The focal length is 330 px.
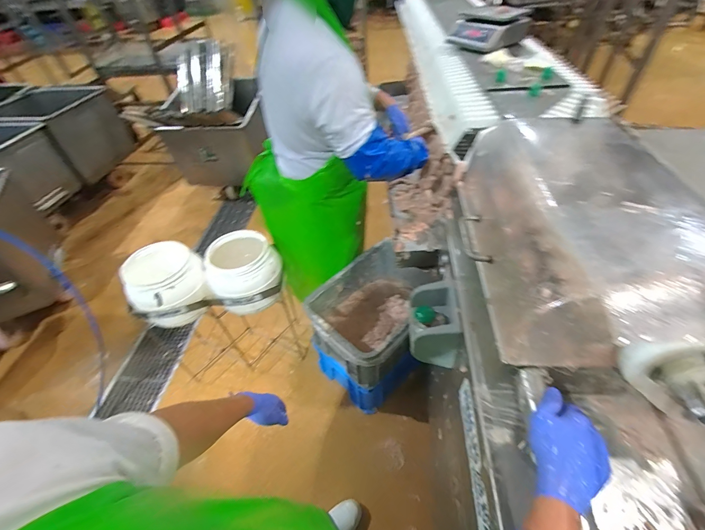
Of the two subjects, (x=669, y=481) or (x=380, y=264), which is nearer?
(x=669, y=481)

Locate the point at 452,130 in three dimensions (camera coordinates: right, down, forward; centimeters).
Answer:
(33.4, -45.1, 109.0)

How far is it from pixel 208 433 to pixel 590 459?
515 millimetres

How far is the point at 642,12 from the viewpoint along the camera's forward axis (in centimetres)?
180.5

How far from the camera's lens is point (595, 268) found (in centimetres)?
40.2

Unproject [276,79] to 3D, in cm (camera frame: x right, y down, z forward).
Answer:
(-24.3, -59.2, 104.2)

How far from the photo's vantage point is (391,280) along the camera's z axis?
1.579m

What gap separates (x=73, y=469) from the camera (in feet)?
0.679

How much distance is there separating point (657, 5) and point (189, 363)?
3.149m

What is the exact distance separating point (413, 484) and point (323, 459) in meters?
0.390

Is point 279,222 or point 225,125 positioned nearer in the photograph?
point 279,222

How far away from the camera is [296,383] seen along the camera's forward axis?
161.5 centimetres

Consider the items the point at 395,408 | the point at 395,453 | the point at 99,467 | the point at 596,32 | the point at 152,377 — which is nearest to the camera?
the point at 99,467

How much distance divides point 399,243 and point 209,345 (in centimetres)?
121.7

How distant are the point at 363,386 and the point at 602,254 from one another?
104.2 cm

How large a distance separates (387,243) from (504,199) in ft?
2.731

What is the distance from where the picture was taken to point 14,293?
1705 millimetres

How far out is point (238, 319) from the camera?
5.970 ft

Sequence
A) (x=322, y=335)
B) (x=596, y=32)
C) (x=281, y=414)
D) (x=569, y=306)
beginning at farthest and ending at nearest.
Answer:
1. (x=596, y=32)
2. (x=322, y=335)
3. (x=281, y=414)
4. (x=569, y=306)

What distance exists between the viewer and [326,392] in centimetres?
155.7

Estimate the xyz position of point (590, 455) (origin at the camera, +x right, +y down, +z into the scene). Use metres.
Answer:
(0.289, 0.231, 0.394)

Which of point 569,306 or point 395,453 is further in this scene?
point 395,453

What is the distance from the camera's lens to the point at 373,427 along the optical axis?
1420 millimetres
